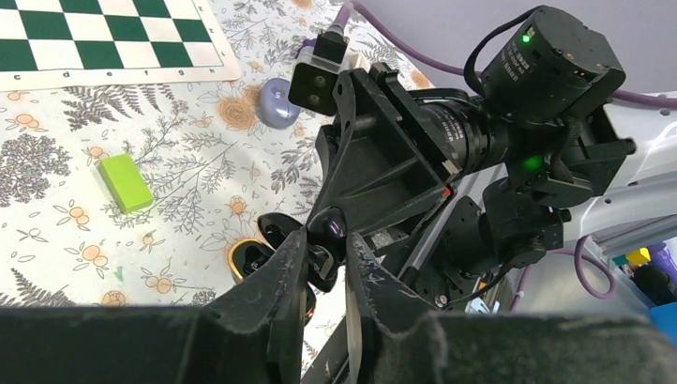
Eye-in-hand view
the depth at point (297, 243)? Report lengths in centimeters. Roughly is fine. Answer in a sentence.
Along the camera's viewing axis, point (297, 243) is 13 cm out.
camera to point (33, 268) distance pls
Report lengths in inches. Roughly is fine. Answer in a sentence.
The distance from the camera to point (33, 268) is 11 in.
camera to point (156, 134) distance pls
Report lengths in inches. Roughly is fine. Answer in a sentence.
Measured from the camera, point (156, 134) is 15 in away.
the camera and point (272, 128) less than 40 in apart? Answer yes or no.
yes
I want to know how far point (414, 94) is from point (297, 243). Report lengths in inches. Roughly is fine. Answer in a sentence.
The estimated distance from point (297, 243) to point (414, 94) is 7 in.
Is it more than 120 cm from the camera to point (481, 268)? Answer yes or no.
no
